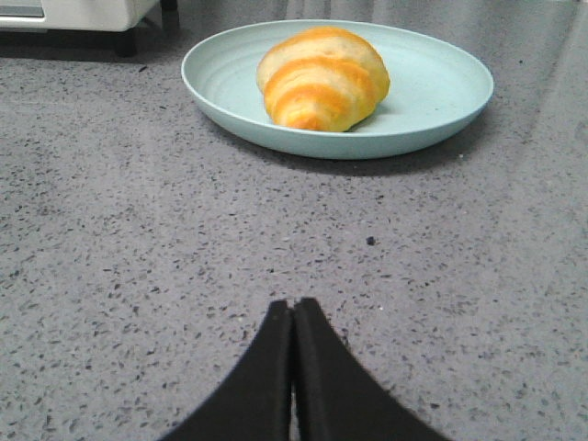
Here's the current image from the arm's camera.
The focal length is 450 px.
How far is the green plate at <440, 91> displaced vertically from the end effector's aim, in the end effector frame? Measure in inches.
=> Just 1.4 inches up.
How far is the bread at <322, 78> displaced vertically from the end effector's aim, in the end effector frame? Measure in inches.
=> Just 2.0 inches up.
Tell me the sideways offset of the green plate at <440, 91> relative to the end effector. Measure in inches.
=> From here, 4.2 inches to the right.
